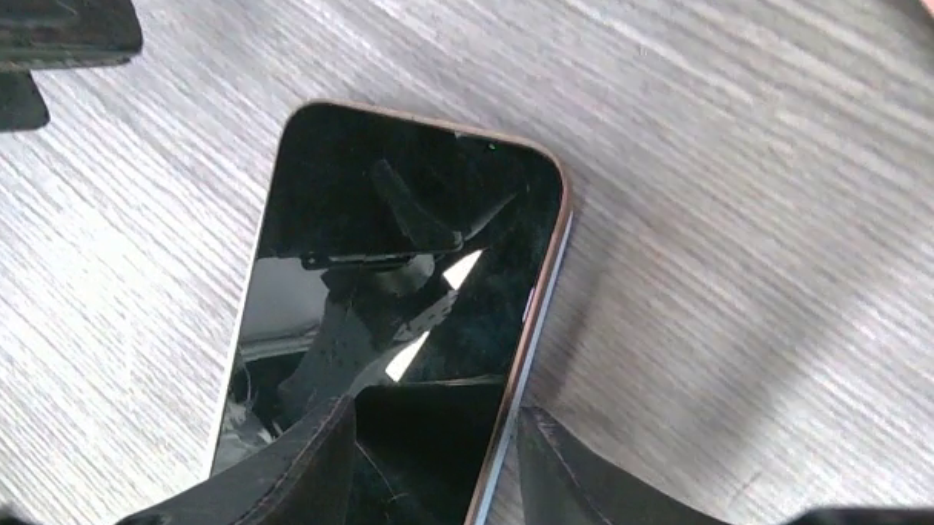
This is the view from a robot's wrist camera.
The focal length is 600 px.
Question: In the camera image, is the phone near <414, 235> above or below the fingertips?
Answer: above

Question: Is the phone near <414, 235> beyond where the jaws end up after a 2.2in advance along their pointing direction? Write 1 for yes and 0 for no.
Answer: 0

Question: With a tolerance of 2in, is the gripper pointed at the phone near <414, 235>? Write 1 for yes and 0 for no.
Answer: 1

